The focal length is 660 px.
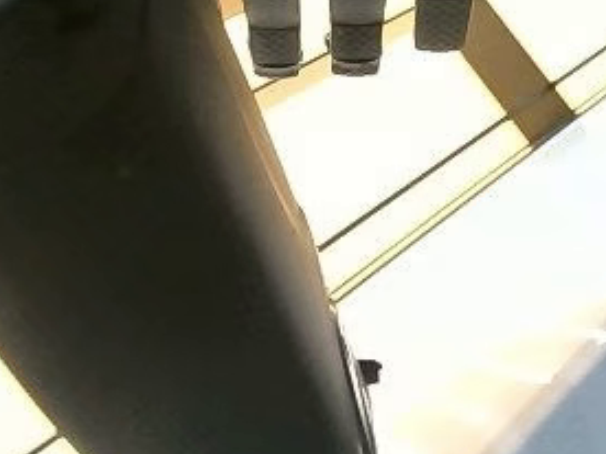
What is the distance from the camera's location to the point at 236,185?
0.211 feet

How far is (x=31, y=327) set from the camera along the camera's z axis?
0.07 m

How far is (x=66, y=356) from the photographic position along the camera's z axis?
0.07 metres

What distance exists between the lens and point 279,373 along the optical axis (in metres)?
0.08

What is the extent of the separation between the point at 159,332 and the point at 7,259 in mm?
16

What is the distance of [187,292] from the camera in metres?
0.07

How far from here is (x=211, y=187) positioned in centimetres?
6.2

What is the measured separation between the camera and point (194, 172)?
2.37 inches

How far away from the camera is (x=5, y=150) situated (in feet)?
0.18

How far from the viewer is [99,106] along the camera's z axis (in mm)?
54

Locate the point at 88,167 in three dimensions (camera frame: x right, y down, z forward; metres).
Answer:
(-0.018, -0.005, 0.056)

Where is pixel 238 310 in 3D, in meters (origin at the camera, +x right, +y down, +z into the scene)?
(-0.007, 0.009, 0.069)

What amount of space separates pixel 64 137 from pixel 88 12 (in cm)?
1.0

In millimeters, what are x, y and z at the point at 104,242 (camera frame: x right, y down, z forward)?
(-18, 1, 60)
